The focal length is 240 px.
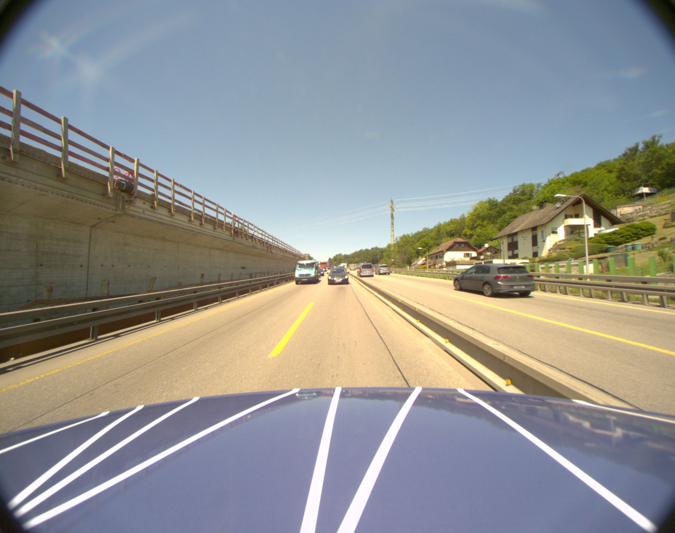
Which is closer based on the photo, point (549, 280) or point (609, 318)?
point (609, 318)

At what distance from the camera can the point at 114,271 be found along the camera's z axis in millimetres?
9826

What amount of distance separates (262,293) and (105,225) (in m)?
8.57

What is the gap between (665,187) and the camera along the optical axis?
2242 inches

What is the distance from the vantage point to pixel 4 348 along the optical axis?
13.0 ft

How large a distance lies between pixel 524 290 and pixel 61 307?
47.3 ft

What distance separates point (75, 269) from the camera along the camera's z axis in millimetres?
8342

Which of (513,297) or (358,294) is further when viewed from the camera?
(358,294)

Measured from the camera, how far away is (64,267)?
7996 mm

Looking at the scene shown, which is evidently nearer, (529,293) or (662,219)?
(529,293)

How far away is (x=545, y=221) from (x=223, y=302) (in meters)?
49.9

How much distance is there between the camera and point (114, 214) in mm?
8710

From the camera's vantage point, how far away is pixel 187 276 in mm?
14648

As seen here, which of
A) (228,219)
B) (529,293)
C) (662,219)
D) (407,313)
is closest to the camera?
(407,313)

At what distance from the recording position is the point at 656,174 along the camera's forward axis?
5792 centimetres

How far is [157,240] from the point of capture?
12.1m

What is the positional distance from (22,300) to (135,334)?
363cm

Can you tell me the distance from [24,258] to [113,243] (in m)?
2.92

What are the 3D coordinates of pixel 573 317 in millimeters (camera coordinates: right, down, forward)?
(6823, 1412, 6881)

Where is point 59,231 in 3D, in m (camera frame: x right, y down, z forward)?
(-9.24, -1.25, 7.84)

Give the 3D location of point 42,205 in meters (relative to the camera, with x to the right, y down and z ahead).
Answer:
(-8.48, -1.81, 6.77)

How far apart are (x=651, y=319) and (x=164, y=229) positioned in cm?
1791

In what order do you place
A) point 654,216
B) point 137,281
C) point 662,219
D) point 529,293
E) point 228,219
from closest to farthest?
point 529,293 → point 137,281 → point 228,219 → point 662,219 → point 654,216
